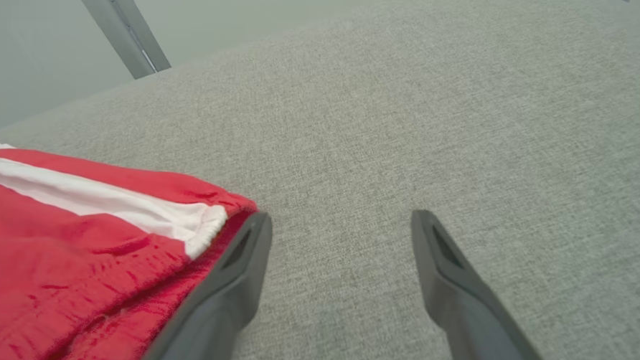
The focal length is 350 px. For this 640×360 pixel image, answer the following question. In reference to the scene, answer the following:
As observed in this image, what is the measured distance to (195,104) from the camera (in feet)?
0.890

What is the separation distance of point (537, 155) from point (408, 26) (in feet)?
0.570

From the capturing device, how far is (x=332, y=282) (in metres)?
0.140

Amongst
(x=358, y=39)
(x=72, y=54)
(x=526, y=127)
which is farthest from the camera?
(x=72, y=54)

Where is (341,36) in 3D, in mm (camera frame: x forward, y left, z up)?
(304, -19, 121)

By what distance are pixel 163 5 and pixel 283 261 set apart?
24.86 inches

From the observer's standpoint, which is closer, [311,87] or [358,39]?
[311,87]

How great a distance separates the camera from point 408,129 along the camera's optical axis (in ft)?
0.633

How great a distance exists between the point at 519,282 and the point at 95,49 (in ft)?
2.452

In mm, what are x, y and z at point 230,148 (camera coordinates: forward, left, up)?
(216, 54, 19)

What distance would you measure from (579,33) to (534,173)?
142mm

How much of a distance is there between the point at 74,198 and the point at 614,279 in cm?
23.9

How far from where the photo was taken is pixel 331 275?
0.466 feet

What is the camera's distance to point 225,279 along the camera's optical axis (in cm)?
8.1

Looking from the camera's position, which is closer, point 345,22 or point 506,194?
point 506,194

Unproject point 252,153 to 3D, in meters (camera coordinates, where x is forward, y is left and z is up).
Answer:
(0.207, 0.039, 0.015)

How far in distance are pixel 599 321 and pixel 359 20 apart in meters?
0.293

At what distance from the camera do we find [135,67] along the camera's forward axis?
26.58 inches

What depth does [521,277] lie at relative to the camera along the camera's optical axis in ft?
0.408

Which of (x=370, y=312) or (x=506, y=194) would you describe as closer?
(x=370, y=312)

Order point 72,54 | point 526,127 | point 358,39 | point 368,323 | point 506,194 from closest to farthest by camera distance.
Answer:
point 368,323 → point 506,194 → point 526,127 → point 358,39 → point 72,54

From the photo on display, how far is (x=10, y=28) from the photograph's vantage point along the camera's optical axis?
0.589 m

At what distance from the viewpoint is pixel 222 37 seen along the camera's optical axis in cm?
67.3
